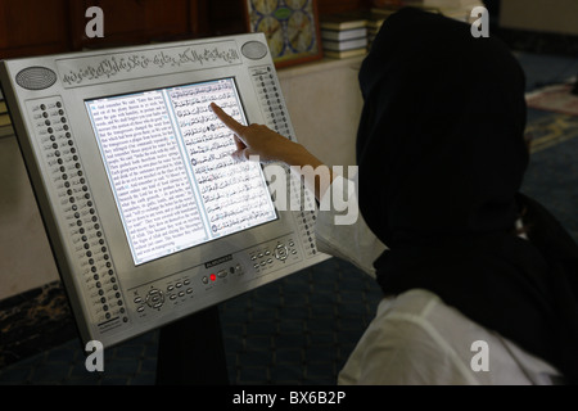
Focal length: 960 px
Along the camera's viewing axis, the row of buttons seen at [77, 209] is 1.76 m out.
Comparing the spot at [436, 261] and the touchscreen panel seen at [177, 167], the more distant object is the touchscreen panel seen at [177, 167].
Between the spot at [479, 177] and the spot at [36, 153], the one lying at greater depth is the spot at [36, 153].
